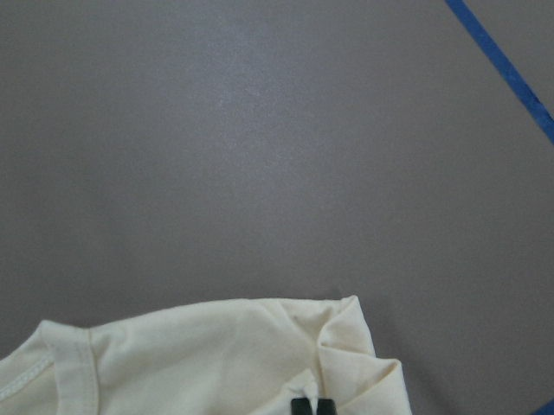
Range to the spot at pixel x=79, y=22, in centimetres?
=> 23.1 cm
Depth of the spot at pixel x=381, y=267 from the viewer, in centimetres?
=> 19.5 cm
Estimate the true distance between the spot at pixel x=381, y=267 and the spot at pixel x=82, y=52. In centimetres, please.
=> 20.1 cm
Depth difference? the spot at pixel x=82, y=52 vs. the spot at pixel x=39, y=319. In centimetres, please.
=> 4.1 cm
